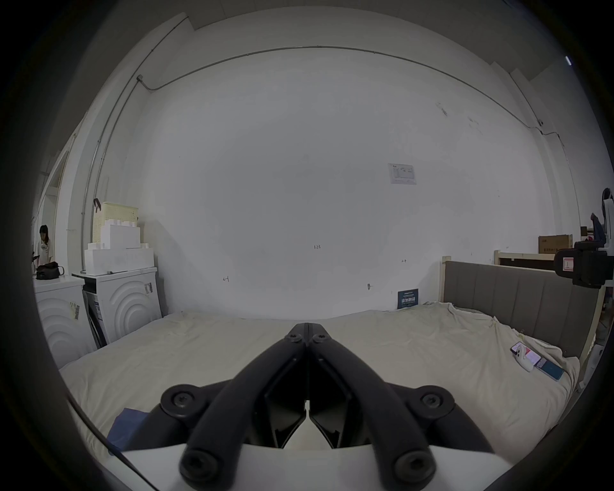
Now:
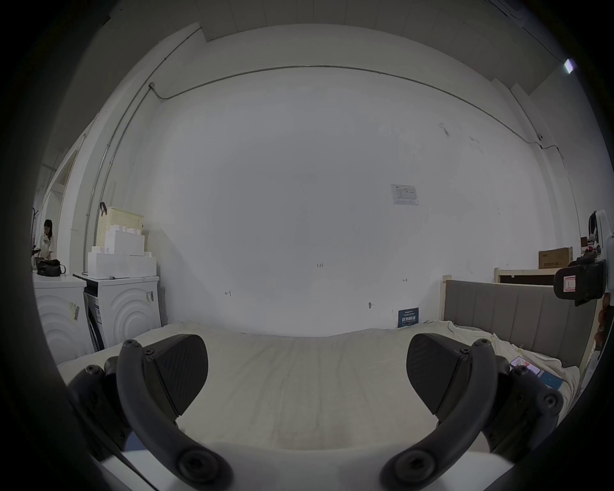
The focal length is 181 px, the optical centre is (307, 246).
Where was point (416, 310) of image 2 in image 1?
[416, 291]
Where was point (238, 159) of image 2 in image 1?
[230, 143]
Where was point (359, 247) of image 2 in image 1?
[357, 227]
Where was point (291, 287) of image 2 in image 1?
[289, 270]
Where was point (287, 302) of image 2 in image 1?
[285, 285]
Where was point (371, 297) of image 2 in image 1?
[369, 278]
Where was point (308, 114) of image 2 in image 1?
[301, 95]
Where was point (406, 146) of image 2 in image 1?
[403, 125]
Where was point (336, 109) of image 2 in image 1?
[330, 89]
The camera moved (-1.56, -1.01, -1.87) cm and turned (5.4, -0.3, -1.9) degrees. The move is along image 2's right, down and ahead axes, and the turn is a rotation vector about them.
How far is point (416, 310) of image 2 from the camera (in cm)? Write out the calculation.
Match in image 1: (416, 291)
Lens distortion: too large to triangulate
Estimated depth ≈ 112.5 cm
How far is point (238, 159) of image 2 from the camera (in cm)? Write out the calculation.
Match in image 1: (230, 143)
Lens distortion: too large to triangulate
Estimated depth ≈ 126.8 cm
